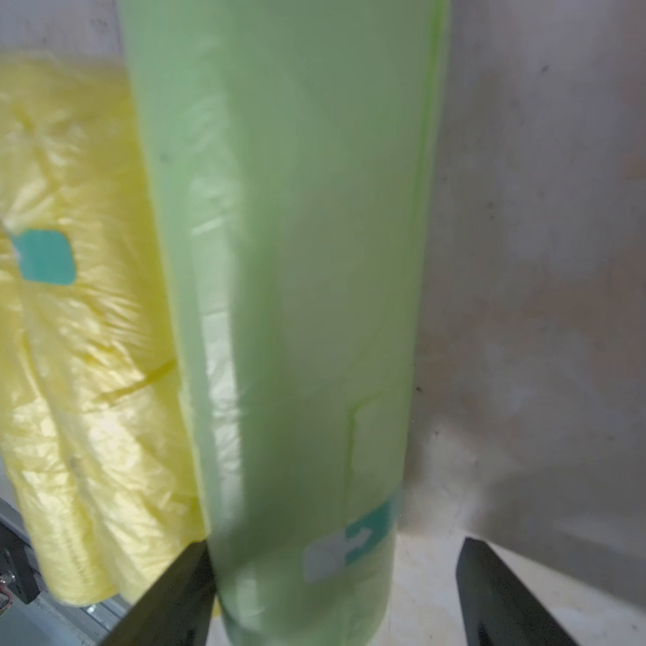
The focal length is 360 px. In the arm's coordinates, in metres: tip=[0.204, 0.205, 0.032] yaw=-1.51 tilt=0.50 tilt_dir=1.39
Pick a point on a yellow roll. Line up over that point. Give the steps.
Yellow roll: at (47, 115)
Going straight down, the gripper lands at: (342, 550)
Offset right in the image ≈ -0.042 m
Offset up in the image ≈ 0.093 m
Image right, in the arm's axes = (cos(yaw), sin(yaw)) = (cos(-1.51), sin(-1.51)) = (0.061, -0.998)
Image up, in the arm's axes = (-sin(yaw), cos(yaw)) = (0.998, 0.061)
Move = offset right × image right + offset up × image up = -0.042 × (0.061, -0.998) + 0.093 × (0.998, 0.061) = (0.090, 0.048) m
New position = tip + move = (0.204, 0.205) + (0.090, 0.048) = (0.294, 0.253) m
Distance to move = √(0.090² + 0.048²) = 0.102 m
Lined up already (within 0.02 m)? 0.102 ≥ 0.02, so no
